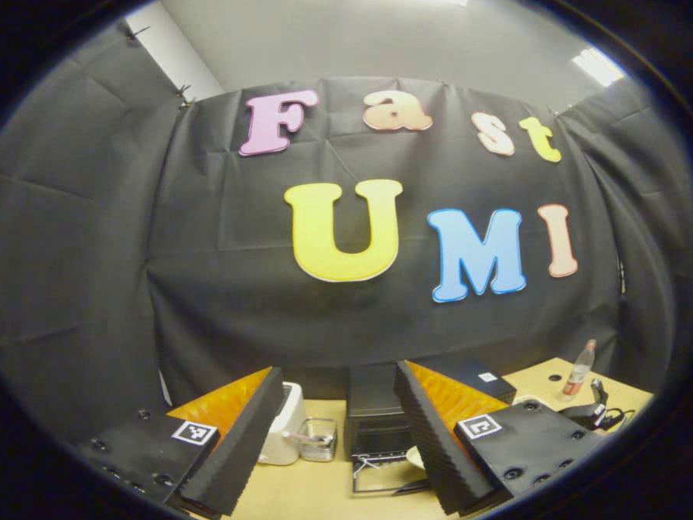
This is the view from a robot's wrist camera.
1. distance camera the electric oven at pixel 377,427
I'd say 15.2 inches.
2. How far does the camera sit from the white toaster at pixel 284,435?
The camera is 13.3 inches from the white toaster at pixel 284,435.
3. Tell me how far into the scene pixel 352,264 sits, measured from the camera.
About 27.8 inches from the camera.
4. Between pixel 407,95 and pixel 346,72, how much farther out is the latter?
33.6 inches.
5. Does pixel 264,398 lie farther from the camera than pixel 360,339? Write 1 for yes and 0 for no.
0
6. Find the distance between pixel 121,250 and the camera.
Its depth is about 20.4 inches.
